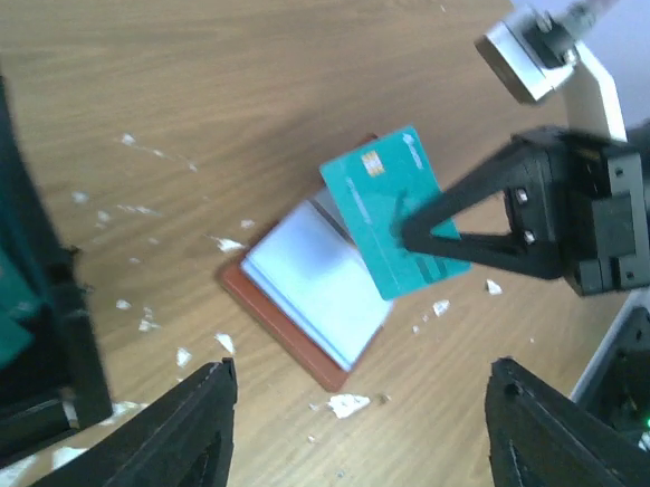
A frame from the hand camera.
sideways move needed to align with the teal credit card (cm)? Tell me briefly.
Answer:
I'd say 1.3 centimeters to the right.
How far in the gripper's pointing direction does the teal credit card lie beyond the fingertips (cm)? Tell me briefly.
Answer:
About 14.7 centimeters.
